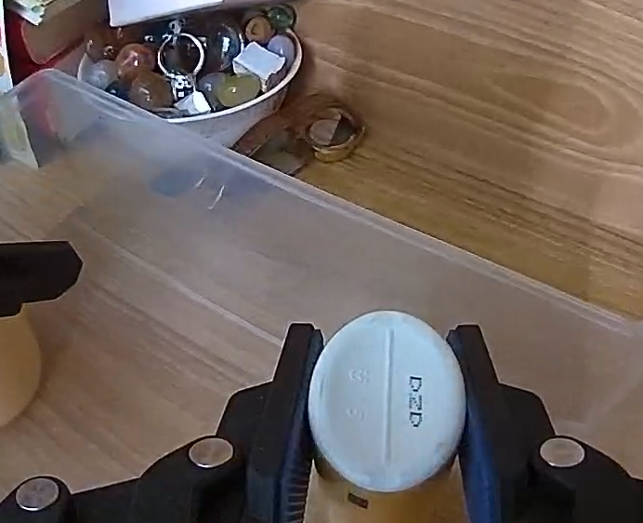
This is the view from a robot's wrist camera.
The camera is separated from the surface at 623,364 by 15.5 centimeters.
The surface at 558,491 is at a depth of 7.0 centimeters.
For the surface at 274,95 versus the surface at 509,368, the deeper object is the surface at 274,95.
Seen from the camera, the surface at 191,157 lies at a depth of 19.5 centimeters.
